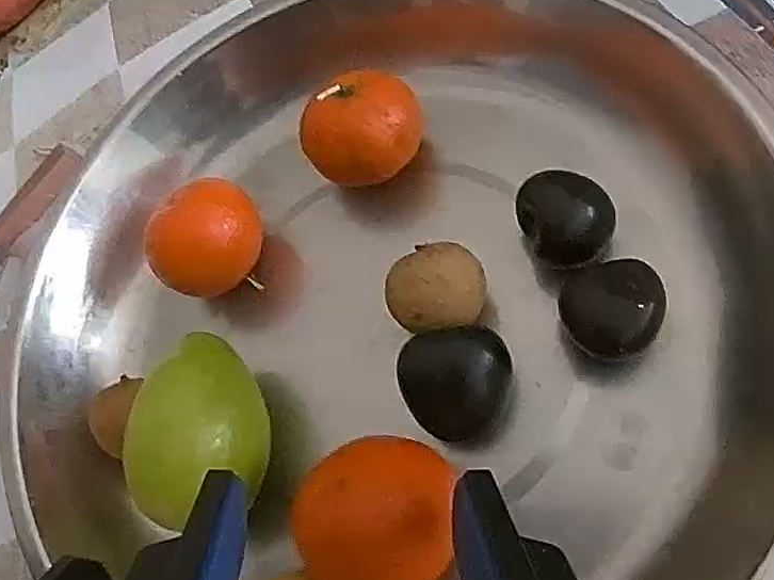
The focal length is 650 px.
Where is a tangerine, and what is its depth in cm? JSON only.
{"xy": [373, 510], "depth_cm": 12.7}
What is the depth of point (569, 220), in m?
0.16
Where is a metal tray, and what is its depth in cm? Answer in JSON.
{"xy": [680, 476], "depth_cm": 14.1}
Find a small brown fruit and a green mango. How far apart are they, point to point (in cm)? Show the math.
Small brown fruit: pixel (438, 288), depth ≈ 15.6 cm
Green mango: pixel (200, 414), depth ≈ 15.7 cm
Difference across the image ≈ 6.6 cm
Depth difference = 15.7 - 15.6 = 0.1 cm
Straight-line distance = sqrt(difference across the image^2 + depth difference^2) = sqrt(6.6^2 + 0.1^2) = 6.6 cm
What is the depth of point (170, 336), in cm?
20.8
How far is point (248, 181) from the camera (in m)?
0.22
